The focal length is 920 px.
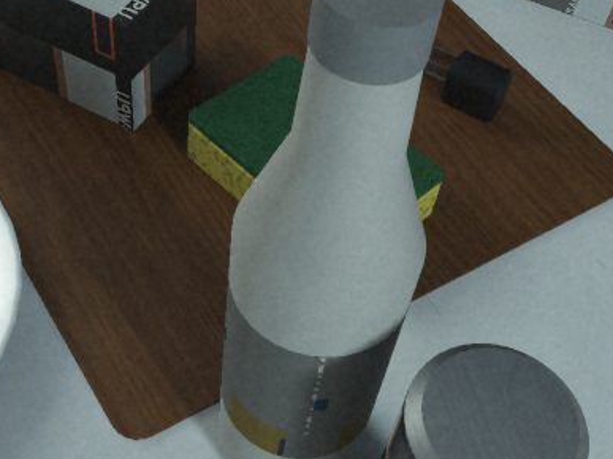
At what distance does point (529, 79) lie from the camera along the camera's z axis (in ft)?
1.79

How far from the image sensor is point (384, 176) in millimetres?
240

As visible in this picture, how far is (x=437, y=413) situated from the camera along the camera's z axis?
10.00 inches

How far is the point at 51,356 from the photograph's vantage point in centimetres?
40.2

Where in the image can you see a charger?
(471, 83)

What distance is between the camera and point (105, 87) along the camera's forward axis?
1.545ft

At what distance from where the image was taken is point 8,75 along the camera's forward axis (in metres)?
0.50
